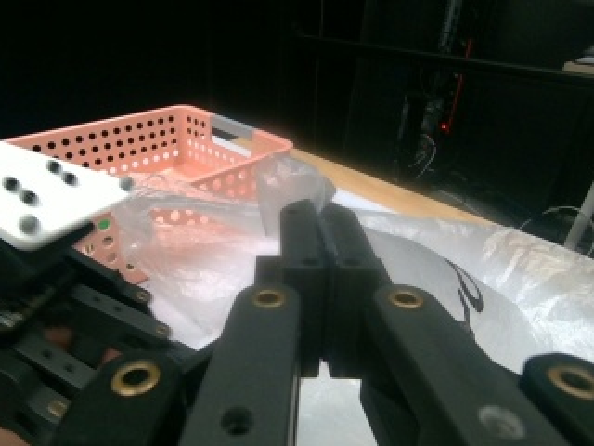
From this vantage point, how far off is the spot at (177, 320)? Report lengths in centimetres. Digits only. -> 29
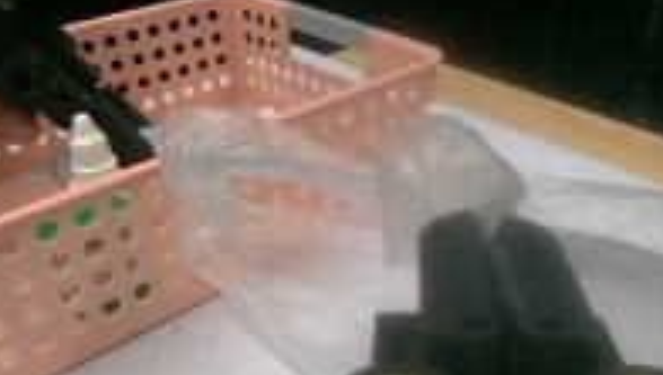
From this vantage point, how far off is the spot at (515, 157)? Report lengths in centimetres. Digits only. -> 47
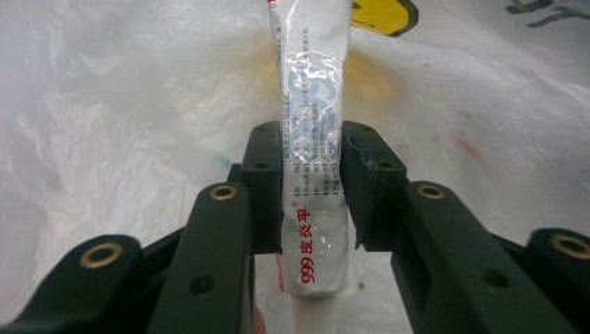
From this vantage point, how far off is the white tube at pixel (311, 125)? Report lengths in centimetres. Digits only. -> 9
